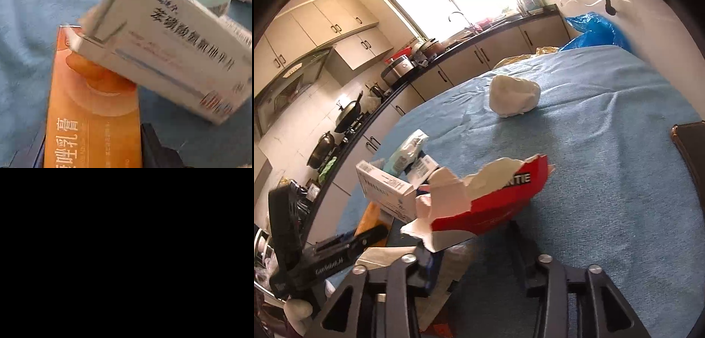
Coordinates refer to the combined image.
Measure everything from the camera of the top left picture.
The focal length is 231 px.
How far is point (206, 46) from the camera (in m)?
0.100
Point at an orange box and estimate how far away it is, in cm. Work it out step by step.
Pixel: (93, 131)
Endpoints: (46, 116), (140, 122)
Size in the image = √((140 − 46)² + (122 − 116)²) = 94 px
True size ≈ 4.3 cm
Distance from the camera = focal length × true size ÷ size in the image = 231 × 4.3 ÷ 94 = 10.6 cm
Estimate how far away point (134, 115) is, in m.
0.107
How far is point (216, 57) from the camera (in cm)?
10.2
